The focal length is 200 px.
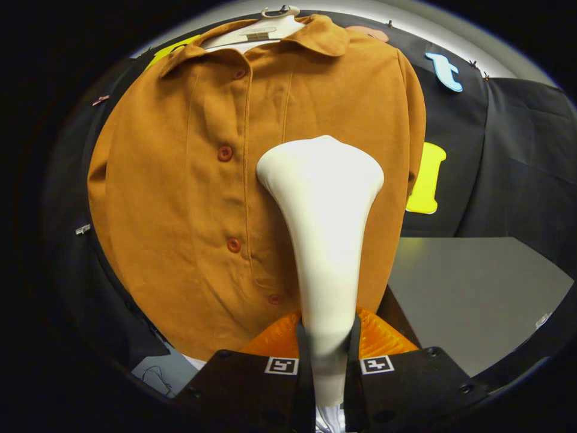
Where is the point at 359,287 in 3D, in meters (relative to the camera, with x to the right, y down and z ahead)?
(0.075, 0.089, 0.193)

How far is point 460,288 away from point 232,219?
0.927ft

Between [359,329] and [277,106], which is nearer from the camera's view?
[359,329]

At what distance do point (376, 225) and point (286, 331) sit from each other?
0.449ft

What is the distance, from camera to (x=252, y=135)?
6.31 inches

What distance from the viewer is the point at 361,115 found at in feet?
0.505

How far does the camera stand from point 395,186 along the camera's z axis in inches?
6.51

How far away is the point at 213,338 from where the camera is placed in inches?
8.91

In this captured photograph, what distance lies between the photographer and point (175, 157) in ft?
0.544

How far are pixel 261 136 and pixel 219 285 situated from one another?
0.594 feet

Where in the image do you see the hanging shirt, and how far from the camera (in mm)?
(193, 198), 177 mm

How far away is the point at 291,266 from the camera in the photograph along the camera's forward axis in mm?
195

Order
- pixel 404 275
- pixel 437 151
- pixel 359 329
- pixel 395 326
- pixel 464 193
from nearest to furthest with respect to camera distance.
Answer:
1. pixel 359 329
2. pixel 395 326
3. pixel 404 275
4. pixel 437 151
5. pixel 464 193

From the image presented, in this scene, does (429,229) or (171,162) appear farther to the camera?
(429,229)

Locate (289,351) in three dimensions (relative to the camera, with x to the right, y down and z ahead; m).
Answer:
(-0.004, 0.078, 0.078)

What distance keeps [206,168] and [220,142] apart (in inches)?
1.20

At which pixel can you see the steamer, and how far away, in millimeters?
(323, 228), 106 millimeters

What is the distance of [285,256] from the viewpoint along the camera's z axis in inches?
7.55

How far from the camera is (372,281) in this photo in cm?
18.9
